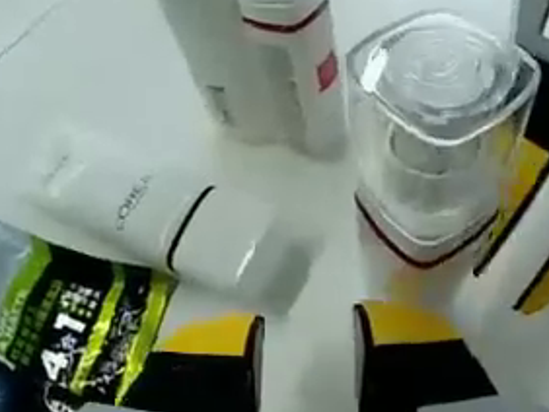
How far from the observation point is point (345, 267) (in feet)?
0.577

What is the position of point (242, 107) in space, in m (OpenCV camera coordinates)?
(-0.016, -0.047, 0.196)

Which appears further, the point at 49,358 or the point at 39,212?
the point at 39,212

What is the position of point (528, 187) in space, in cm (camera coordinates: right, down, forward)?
(7.3, -0.2, 10.4)

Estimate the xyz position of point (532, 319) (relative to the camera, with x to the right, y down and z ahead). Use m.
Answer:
(0.103, 0.052, 0.143)

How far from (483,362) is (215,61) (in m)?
0.170

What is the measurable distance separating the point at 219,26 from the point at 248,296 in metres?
0.113

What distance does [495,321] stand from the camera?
0.147 metres

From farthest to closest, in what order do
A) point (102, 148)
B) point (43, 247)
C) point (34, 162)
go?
point (34, 162) → point (102, 148) → point (43, 247)

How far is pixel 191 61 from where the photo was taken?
0.181 metres

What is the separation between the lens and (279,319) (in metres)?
0.170

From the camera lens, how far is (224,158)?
22.2 centimetres

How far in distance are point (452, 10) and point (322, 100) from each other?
16.3cm

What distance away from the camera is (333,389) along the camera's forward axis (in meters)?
0.150

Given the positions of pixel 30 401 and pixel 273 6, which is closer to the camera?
pixel 273 6

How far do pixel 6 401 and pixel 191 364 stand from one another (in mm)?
155

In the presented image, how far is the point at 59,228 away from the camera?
21.4 cm

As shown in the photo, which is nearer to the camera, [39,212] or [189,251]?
[189,251]

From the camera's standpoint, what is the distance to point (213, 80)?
0.185 meters

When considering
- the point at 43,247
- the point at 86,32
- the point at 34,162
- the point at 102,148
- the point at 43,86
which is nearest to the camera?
the point at 43,247

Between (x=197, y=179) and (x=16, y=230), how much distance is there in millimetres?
135

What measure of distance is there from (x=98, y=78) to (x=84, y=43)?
0.234 ft

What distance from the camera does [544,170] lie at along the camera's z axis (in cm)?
10.1
